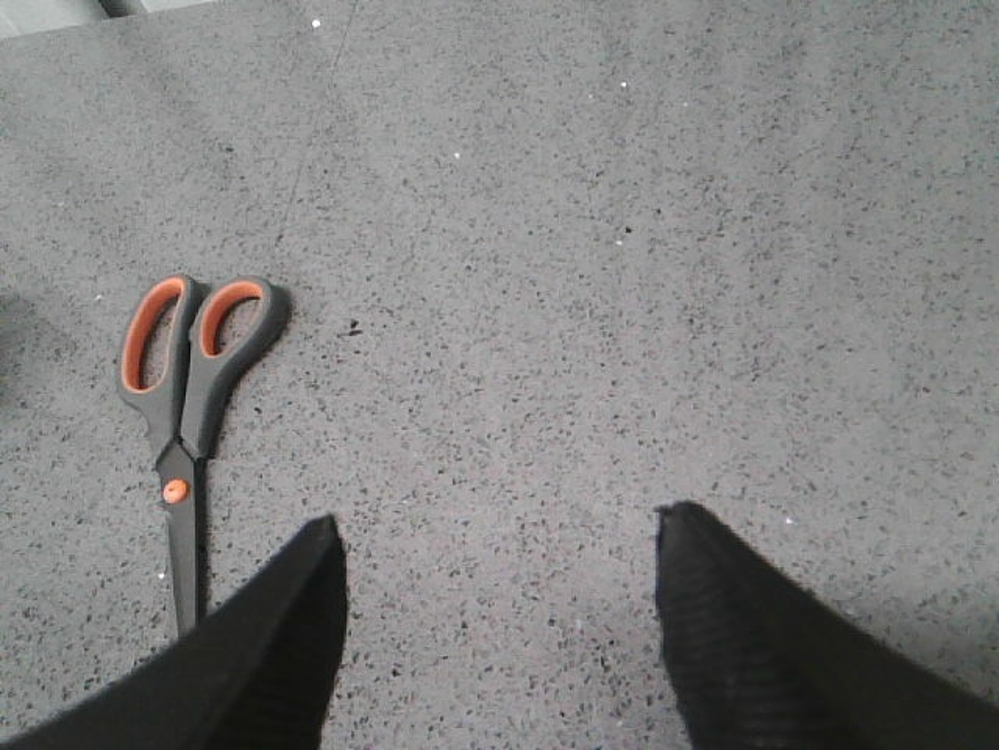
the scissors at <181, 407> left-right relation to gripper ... Left.
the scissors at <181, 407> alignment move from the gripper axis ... 14.0cm left, then 6.8cm down.
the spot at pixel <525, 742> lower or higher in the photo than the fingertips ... Lower.
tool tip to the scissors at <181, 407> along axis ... 21.3cm.
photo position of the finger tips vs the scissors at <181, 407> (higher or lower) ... Lower.
